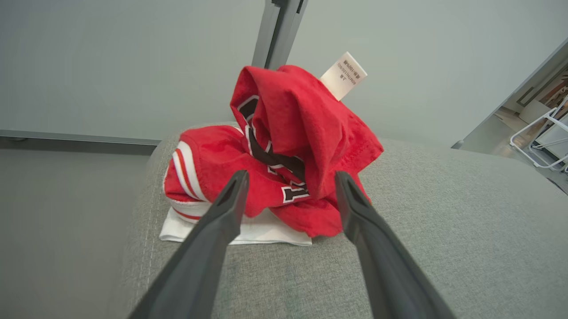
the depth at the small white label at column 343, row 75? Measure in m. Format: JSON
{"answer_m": 0.174}
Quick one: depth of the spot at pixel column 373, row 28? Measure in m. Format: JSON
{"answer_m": 0.533}
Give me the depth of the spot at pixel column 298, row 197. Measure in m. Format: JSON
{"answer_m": 0.171}
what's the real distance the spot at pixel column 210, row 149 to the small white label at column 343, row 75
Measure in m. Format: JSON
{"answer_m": 0.121}
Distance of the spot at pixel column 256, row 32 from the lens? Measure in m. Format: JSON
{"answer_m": 0.475}
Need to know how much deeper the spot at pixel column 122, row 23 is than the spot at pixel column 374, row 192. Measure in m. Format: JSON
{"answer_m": 0.130}
